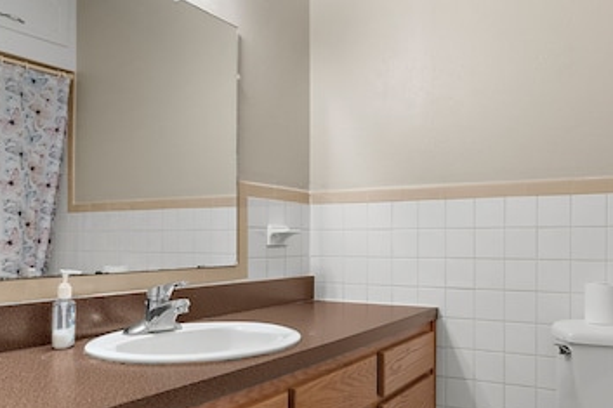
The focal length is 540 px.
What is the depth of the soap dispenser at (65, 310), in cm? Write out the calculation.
Edge pixels: (67, 269), (61, 349)
Actual size ~ 18.1 cm
Size in the image = sqrt((67 - 61)**2 + (349 - 269)**2) = 80 px
Distance = focal length * actual size / size in the image = 540 * 18.1 / 80 = 122.2 cm
